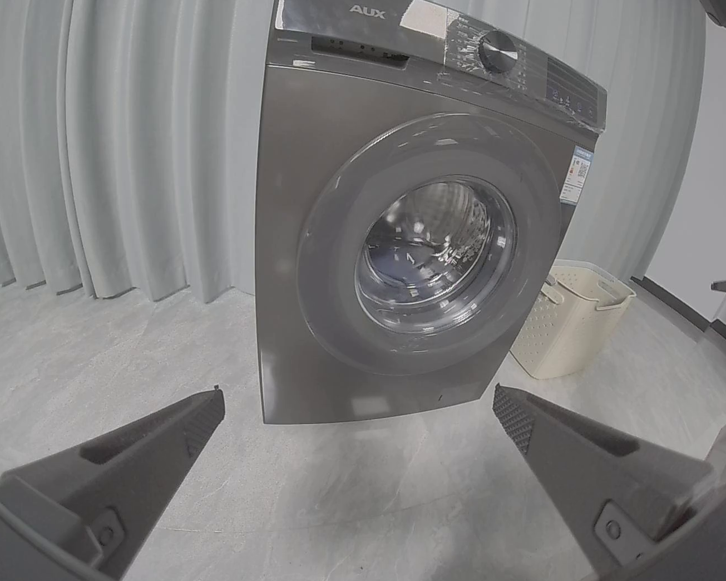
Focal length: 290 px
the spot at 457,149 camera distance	0.369 meters
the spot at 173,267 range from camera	0.913 meters
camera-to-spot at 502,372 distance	0.931 meters
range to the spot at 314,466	0.597 meters
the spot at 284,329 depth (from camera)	0.476 meters
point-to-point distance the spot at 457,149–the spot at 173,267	0.991 meters
